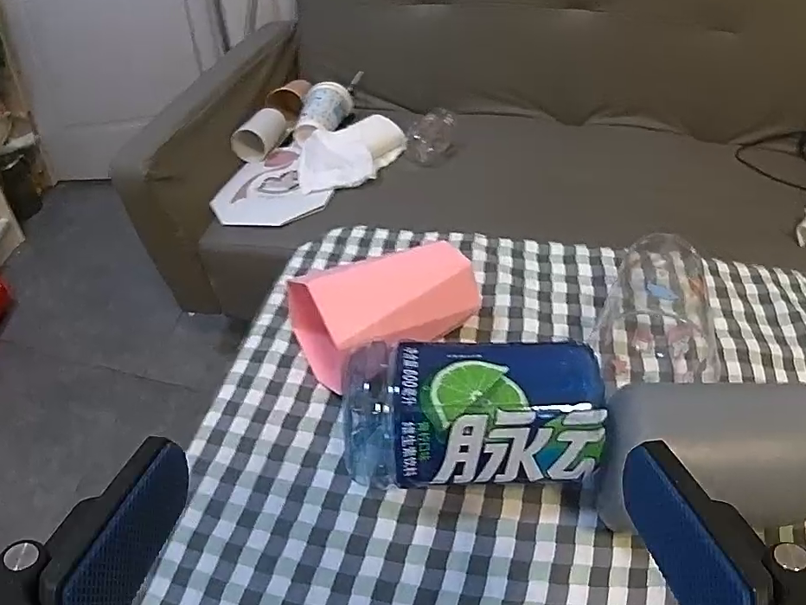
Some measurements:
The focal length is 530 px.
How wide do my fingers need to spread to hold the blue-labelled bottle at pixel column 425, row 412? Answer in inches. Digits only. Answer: 2.3
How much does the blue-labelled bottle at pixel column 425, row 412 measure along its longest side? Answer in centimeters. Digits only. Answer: 11.1
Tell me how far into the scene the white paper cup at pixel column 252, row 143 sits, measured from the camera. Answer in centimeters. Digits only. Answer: 93.3
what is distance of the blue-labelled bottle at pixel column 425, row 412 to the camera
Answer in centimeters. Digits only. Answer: 21.1
